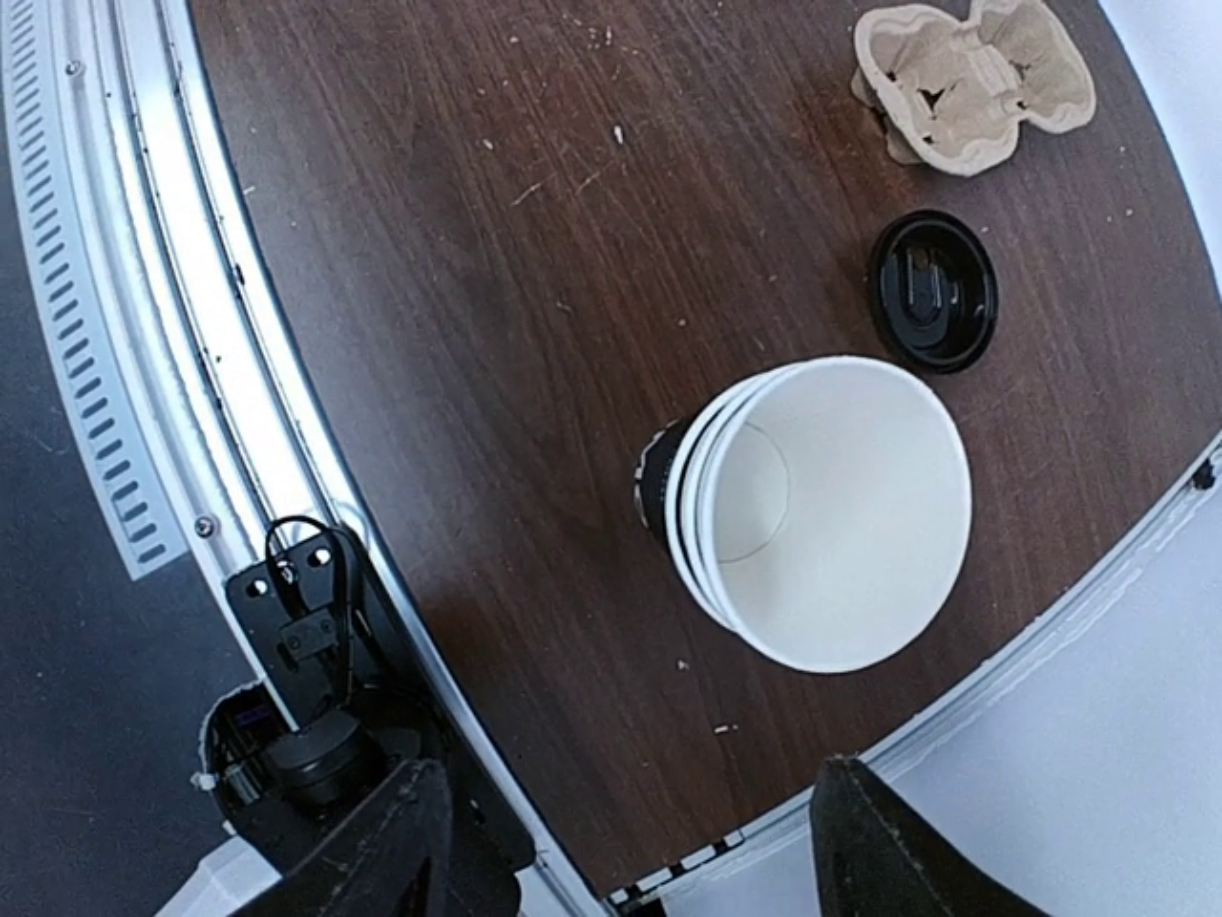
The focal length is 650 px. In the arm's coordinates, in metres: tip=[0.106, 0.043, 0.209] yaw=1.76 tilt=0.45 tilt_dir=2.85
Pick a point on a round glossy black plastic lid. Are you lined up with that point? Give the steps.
Round glossy black plastic lid: at (930, 268)
Going straight down, the gripper lands at: (530, 566)
Gap right in the image ≈ 0.219 m
Gap up in the image ≈ 0.150 m
Image right, in the arm's axes = (cos(yaw), sin(yaw)) = (cos(1.76), sin(1.76)) = (-0.188, 0.982)
Image up, in the arm's axes = (-sin(yaw), cos(yaw)) = (-0.982, -0.188)
Move = gap right × image right + gap up × image up = 0.219 × (-0.188, 0.982) + 0.150 × (-0.982, -0.188) = (-0.188, 0.187) m
Target = tip + move = (0.106, 0.043) + (-0.188, 0.187) = (-0.082, 0.230) m
Distance to move = √((-0.188)² + 0.187²) = 0.265 m
Lined up (within 0.02 m)? 0.265 ≥ 0.02, so no
